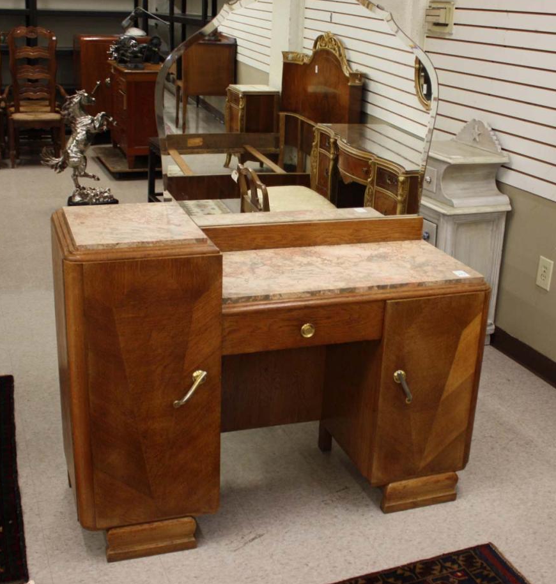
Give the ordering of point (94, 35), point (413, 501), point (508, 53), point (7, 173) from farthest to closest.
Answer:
point (94, 35) → point (7, 173) → point (508, 53) → point (413, 501)

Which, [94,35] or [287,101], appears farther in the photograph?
[94,35]

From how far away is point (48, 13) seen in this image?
327 inches

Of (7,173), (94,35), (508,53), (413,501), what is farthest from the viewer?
(94,35)

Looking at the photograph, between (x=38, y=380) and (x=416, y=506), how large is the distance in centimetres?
161

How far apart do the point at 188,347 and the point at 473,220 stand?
6.24 ft

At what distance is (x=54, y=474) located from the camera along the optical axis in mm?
2666

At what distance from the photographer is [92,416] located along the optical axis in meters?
2.07

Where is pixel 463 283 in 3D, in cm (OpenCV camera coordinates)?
(53, -2, 233)

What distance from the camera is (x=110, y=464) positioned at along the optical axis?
2.13 meters

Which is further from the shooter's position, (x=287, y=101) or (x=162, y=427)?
(x=287, y=101)

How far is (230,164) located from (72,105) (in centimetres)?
231

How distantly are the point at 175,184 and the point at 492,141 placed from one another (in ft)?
5.45

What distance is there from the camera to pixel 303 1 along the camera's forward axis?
2.69 m

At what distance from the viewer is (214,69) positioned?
2746mm

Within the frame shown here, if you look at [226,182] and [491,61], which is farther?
[491,61]

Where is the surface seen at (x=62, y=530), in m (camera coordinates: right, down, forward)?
(-0.63, 0.70, 2.39)

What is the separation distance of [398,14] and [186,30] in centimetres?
381

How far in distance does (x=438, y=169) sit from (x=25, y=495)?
216 cm

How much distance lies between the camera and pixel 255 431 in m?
2.98

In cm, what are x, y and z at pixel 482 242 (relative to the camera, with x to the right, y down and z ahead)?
(92, -22, 366)

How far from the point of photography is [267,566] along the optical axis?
226 cm

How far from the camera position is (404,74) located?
2.75 m
